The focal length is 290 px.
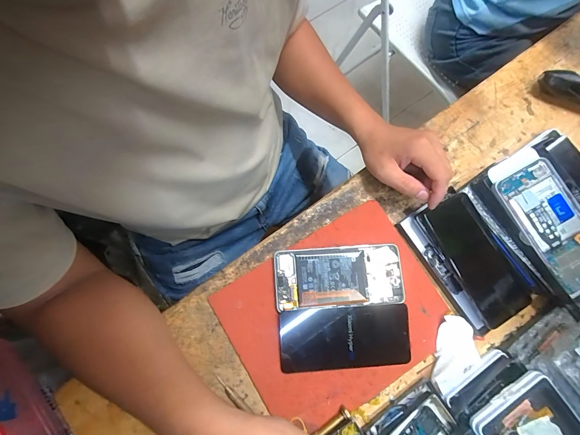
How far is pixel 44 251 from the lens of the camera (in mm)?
255

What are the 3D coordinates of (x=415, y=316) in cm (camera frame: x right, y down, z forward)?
(15.6, 12.3, 35.6)

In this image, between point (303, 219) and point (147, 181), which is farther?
point (303, 219)

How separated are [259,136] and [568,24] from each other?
1.799 feet

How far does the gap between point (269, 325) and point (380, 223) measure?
0.634ft

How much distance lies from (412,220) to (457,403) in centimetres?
22.0

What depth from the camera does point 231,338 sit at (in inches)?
13.34

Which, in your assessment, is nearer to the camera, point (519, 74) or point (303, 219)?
point (303, 219)

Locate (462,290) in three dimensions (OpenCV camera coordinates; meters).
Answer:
(0.219, 0.093, 0.364)

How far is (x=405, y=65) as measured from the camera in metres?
1.155

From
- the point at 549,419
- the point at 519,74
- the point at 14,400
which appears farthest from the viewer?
the point at 519,74

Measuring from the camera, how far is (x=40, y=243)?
0.253 metres

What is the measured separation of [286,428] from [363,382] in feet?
0.443

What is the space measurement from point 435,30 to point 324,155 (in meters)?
0.432

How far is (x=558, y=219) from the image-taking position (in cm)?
34.9

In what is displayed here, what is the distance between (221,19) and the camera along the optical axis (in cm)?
25.1

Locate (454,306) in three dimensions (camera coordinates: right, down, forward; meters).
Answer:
(0.208, 0.113, 0.363)

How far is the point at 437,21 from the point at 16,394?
101.1 cm

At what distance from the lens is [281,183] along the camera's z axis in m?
0.550

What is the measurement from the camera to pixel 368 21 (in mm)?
767

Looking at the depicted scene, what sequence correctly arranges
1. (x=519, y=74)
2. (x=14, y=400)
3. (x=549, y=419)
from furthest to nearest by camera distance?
(x=519, y=74), (x=14, y=400), (x=549, y=419)

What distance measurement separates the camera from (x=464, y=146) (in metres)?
0.423

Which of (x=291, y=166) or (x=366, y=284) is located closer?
(x=366, y=284)
